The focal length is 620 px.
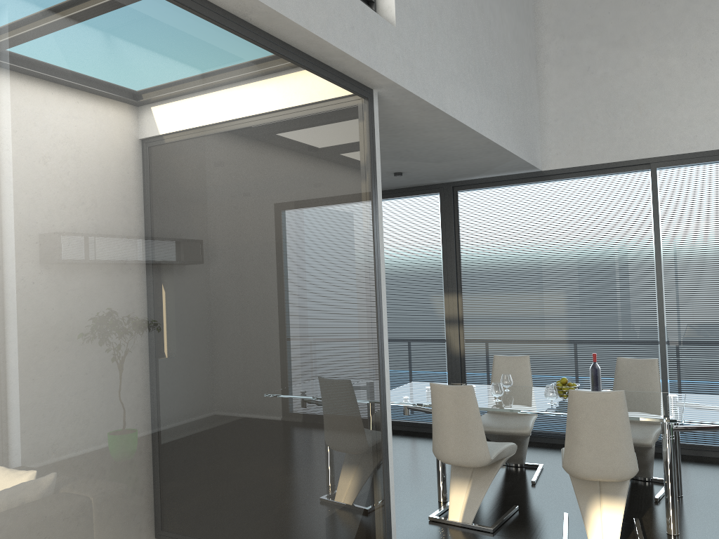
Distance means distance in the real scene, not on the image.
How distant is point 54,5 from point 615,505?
3.92m

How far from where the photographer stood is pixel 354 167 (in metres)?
3.14

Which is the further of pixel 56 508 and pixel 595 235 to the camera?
pixel 595 235

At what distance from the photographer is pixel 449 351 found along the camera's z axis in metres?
6.67

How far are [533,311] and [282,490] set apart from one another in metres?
4.32

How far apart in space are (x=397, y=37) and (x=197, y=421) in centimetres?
225

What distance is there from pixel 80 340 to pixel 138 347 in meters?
0.21

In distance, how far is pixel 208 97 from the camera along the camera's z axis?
2.23m

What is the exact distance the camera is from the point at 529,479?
5.08 meters

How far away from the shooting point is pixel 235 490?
88.8 inches

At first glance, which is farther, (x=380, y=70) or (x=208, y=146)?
(x=380, y=70)

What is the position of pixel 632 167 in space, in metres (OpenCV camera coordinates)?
(2.55, -0.95, 5.82)

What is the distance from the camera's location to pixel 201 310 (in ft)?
7.04

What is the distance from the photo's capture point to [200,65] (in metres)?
2.20

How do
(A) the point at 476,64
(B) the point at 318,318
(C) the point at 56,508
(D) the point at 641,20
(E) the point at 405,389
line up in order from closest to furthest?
1. (C) the point at 56,508
2. (B) the point at 318,318
3. (A) the point at 476,64
4. (E) the point at 405,389
5. (D) the point at 641,20

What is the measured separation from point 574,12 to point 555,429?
13.4 ft

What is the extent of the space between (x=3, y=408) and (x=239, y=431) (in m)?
0.91

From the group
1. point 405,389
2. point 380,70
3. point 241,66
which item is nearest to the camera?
point 241,66

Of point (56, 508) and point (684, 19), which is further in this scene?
point (684, 19)

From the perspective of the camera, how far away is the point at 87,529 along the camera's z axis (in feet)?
5.64

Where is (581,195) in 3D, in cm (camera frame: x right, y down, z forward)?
(215, -72, 604)

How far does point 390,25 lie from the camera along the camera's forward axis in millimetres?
3230

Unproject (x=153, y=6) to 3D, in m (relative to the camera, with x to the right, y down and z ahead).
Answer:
(-0.67, -0.85, 2.02)
